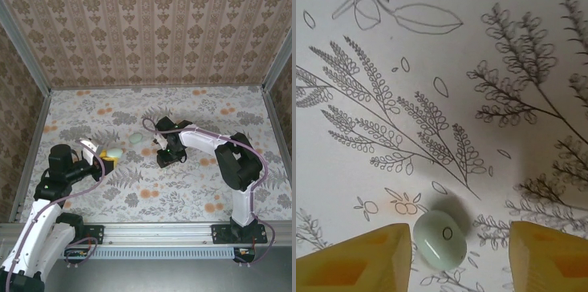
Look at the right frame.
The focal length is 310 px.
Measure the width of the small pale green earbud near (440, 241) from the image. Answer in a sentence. The small pale green earbud near (440, 241) measures 1.6 centimetres across.
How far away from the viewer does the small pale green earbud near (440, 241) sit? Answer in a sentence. Along the camera's viewing axis, the small pale green earbud near (440, 241) is 10.4 centimetres out.
